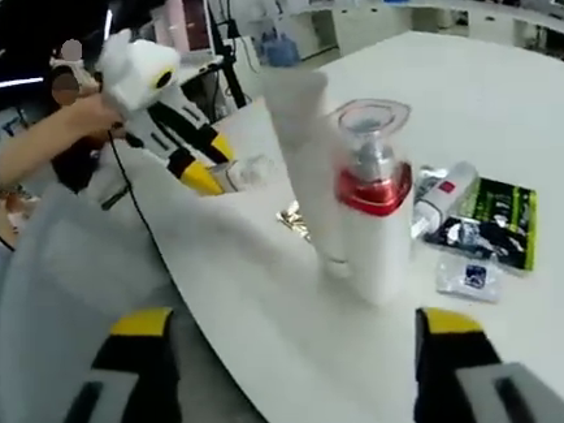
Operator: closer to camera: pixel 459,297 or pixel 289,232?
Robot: pixel 459,297
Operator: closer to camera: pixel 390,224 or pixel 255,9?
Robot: pixel 390,224
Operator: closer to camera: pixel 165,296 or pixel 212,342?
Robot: pixel 212,342
